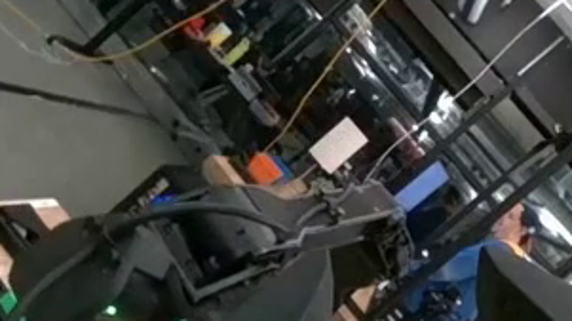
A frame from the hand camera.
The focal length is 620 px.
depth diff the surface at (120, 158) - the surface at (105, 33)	-0.81 m.
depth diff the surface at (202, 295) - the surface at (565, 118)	-3.74 m.
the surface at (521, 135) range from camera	4.10 m.
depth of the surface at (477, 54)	4.16 m.
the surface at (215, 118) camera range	4.59 m.
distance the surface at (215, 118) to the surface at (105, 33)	0.98 m.
